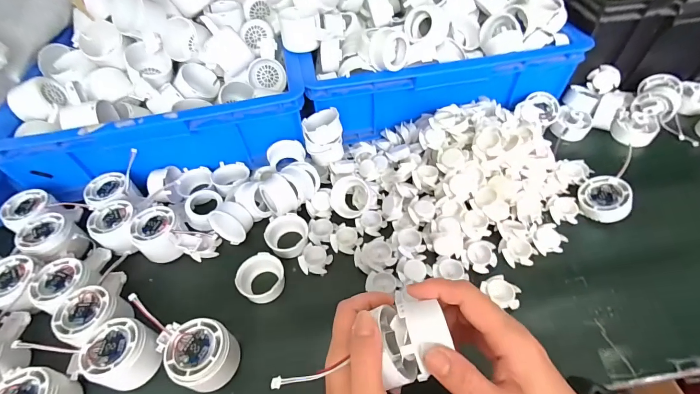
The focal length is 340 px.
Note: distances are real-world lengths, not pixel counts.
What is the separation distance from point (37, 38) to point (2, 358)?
0.477 m

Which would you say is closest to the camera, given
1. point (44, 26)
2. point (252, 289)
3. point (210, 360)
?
point (210, 360)

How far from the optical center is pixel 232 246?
1.499 feet

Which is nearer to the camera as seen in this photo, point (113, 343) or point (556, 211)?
point (113, 343)

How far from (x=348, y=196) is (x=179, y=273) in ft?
0.788

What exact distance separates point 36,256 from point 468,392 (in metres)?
0.484

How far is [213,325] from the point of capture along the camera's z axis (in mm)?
336

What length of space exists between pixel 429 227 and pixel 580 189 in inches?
8.13

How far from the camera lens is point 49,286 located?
0.382m

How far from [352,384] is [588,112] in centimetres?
54.1

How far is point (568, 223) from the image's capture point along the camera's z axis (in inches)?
17.25

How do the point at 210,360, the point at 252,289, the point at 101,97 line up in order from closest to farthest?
1. the point at 210,360
2. the point at 252,289
3. the point at 101,97

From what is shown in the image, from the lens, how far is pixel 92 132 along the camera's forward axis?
0.427m

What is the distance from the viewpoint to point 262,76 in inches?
22.09

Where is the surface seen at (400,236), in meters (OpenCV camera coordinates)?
(0.063, 0.048, 0.427)

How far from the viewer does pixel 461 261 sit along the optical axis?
0.412m

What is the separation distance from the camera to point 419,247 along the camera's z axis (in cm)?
41.4

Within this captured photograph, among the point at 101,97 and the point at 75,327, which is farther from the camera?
the point at 101,97

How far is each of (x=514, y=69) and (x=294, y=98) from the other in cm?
31.9

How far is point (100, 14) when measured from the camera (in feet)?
1.739

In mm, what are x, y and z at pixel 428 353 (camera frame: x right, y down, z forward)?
(50, 100, 220)

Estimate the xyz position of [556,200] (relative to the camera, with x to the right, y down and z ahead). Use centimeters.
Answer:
(27.0, 0.5, 45.0)

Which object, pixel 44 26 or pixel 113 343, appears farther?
pixel 44 26
